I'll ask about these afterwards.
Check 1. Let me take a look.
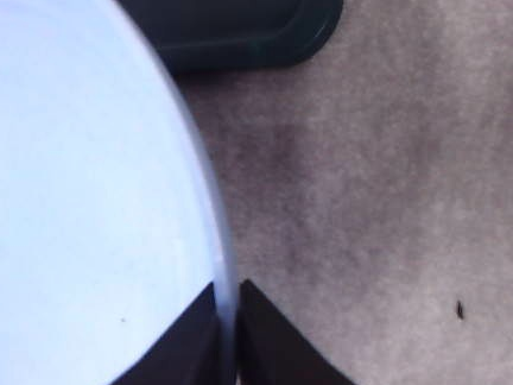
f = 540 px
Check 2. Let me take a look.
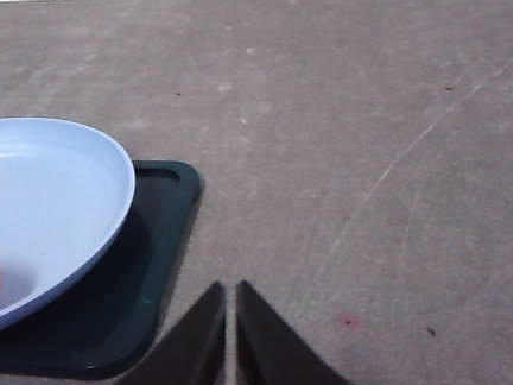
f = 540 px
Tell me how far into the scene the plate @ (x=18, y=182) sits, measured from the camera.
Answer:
34.7 centimetres.
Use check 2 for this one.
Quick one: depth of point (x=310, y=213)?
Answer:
32.7 centimetres.
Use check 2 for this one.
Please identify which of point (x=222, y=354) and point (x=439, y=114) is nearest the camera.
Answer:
Point (x=222, y=354).
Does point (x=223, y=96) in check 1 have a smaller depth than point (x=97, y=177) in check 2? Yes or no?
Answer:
Yes.
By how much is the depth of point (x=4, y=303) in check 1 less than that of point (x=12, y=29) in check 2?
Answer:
45.0 centimetres.
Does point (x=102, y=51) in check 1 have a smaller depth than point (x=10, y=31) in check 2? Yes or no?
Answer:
Yes.
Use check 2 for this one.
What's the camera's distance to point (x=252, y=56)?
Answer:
52.0 centimetres.
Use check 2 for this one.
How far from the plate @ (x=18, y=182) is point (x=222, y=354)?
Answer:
29.2 centimetres.
